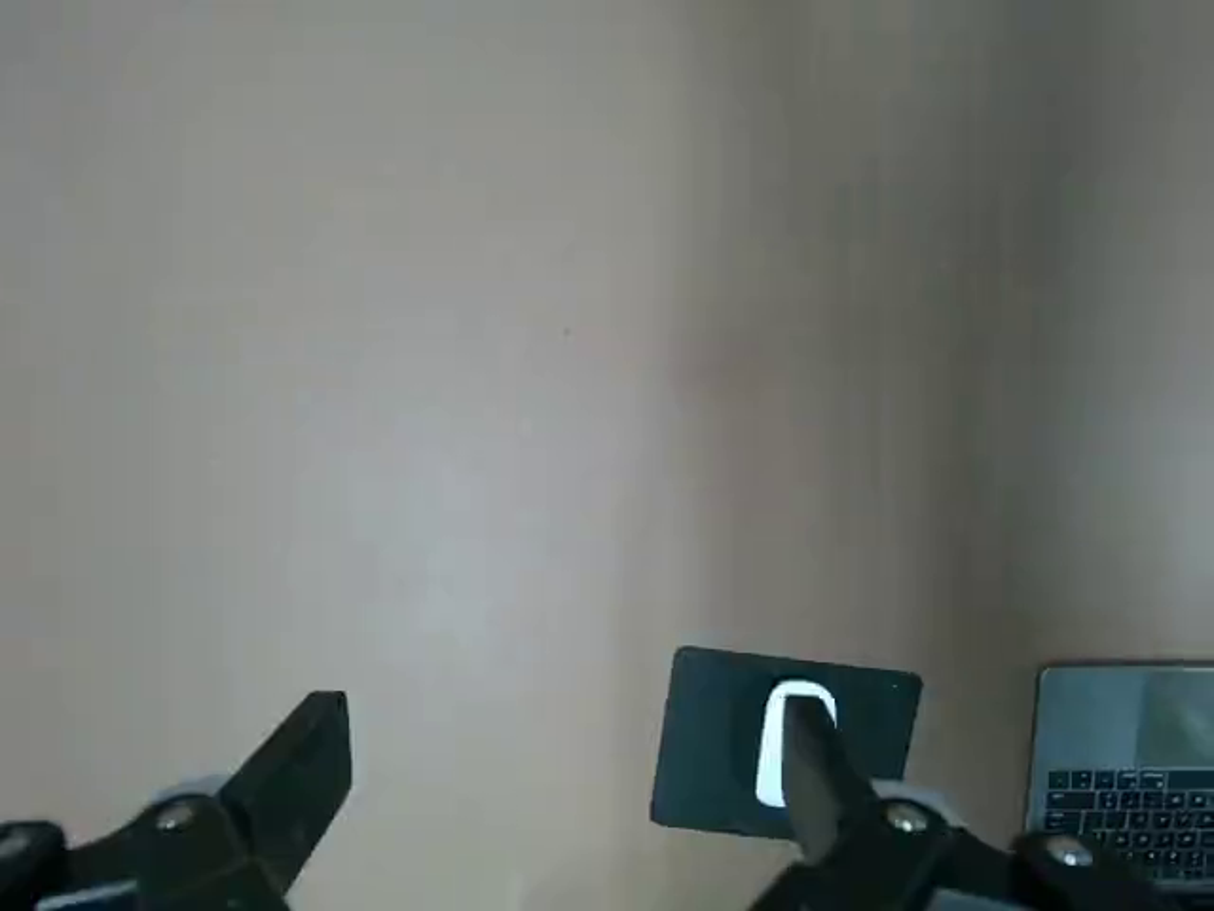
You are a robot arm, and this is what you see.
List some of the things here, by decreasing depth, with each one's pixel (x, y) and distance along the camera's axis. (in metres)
1. black mouse pad: [706, 775], 0.617 m
2. silver laptop: [1123, 754], 0.613 m

